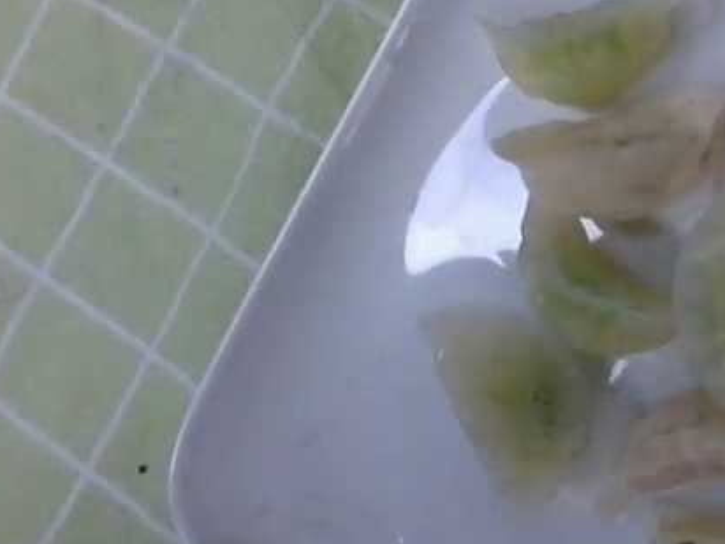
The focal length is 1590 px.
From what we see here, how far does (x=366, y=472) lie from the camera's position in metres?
0.44

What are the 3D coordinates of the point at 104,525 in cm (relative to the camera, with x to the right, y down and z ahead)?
(-7.4, 7.4, 48.4)

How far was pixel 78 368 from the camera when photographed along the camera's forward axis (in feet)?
1.63

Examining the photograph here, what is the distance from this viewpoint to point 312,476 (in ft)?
1.46

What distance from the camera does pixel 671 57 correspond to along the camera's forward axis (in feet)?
1.35

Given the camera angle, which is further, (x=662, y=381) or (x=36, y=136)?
(x=36, y=136)

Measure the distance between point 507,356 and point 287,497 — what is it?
3.20 inches

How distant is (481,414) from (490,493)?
30mm

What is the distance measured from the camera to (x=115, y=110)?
1.652 feet

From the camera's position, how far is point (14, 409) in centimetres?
50.5

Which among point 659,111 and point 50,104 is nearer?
point 659,111

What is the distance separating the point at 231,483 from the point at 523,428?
3.66 inches

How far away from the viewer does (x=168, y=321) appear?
19.01 inches

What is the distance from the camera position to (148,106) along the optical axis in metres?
0.50

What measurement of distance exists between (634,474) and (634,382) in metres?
0.03

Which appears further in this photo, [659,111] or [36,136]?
[36,136]

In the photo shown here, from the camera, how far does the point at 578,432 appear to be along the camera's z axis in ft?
1.30

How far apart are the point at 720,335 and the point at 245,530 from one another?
0.15 metres

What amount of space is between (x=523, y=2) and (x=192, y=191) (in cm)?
11.7

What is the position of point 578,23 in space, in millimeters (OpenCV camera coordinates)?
(55, -64, 407)

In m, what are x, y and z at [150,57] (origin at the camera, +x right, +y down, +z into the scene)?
(-0.063, -0.065, 0.500)
